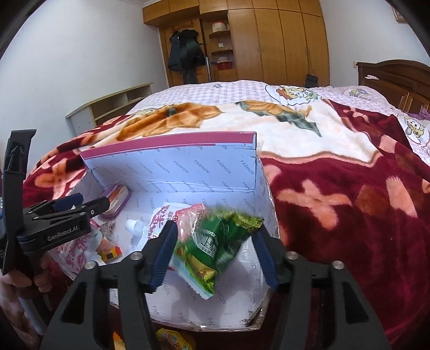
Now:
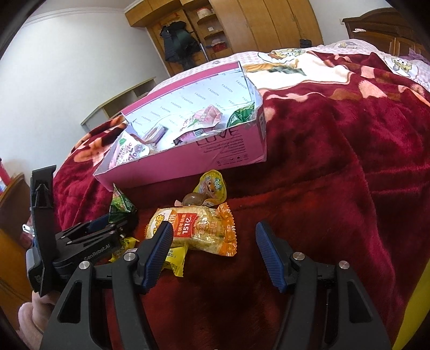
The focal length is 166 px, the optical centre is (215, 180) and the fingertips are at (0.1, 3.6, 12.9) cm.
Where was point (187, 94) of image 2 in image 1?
[163, 160]
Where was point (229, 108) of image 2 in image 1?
[220, 191]
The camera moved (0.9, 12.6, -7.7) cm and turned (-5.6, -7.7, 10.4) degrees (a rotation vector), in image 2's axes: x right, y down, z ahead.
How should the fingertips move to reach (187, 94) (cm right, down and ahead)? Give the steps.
Match in image 1: (163, 160)
Lens distortion: too large to triangulate
Depth by eye ≈ 27.7 cm
Right of the camera ≈ -5.2 cm
Down from the camera ≈ -16.1 cm
From the fingertips = (right, down, depth) − fingertips = (-5.2, -16.1, 27.7) − (0.1, 3.6, 12.9) = (-5.3, -19.7, 14.8) cm
Between the fingers? no
